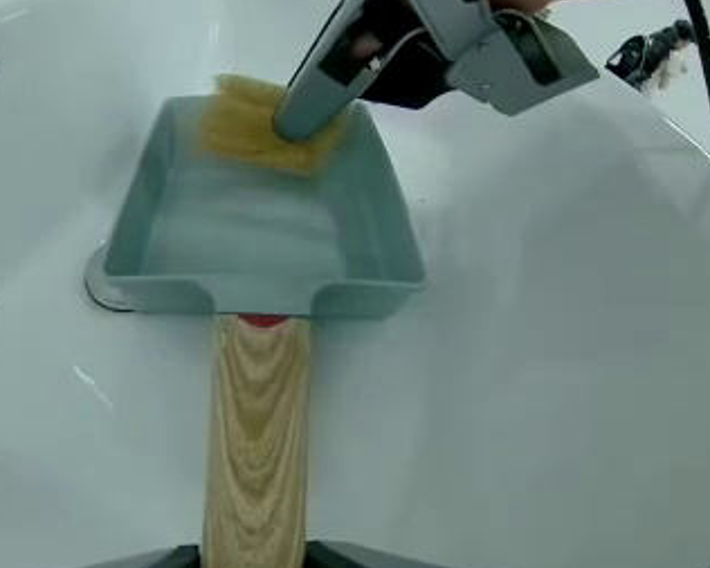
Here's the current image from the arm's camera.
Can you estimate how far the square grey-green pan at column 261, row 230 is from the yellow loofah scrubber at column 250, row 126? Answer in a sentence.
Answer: In the real scene, the yellow loofah scrubber at column 250, row 126 and the square grey-green pan at column 261, row 230 are separated by 7.4 centimeters, point to point.
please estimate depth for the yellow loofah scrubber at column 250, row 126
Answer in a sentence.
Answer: The image puts the yellow loofah scrubber at column 250, row 126 at a depth of 22.5 centimeters.
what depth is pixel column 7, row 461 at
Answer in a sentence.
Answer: Seen from the camera, pixel column 7, row 461 lies at a depth of 8.1 centimeters.
